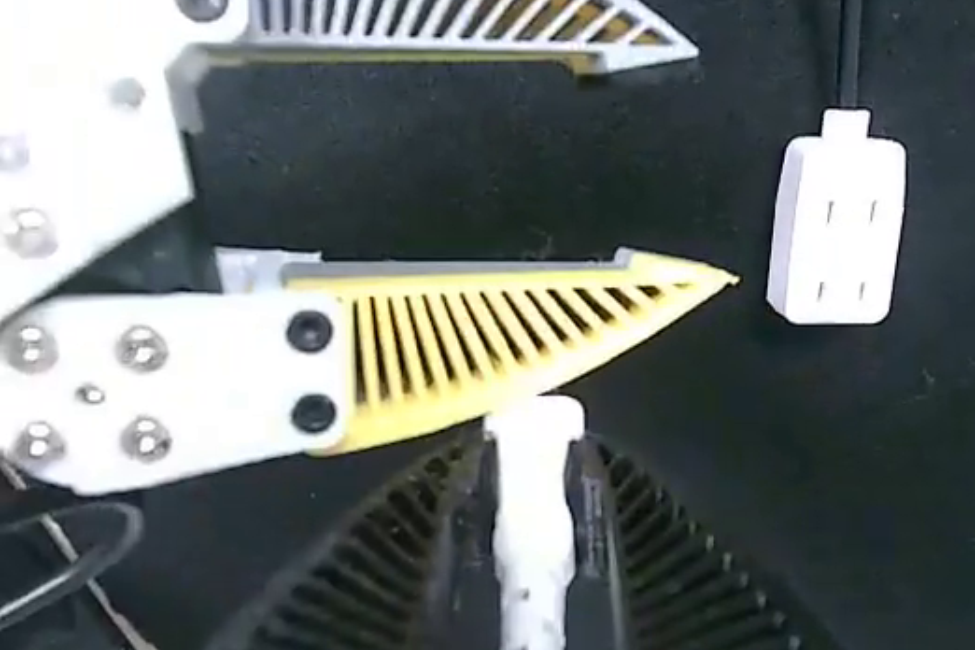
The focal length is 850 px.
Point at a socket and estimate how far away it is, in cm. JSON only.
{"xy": [841, 230], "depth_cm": 23.1}
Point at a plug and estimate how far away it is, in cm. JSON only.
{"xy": [529, 563], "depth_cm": 12.1}
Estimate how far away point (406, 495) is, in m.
0.11
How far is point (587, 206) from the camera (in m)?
0.24
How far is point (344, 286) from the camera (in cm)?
11.0
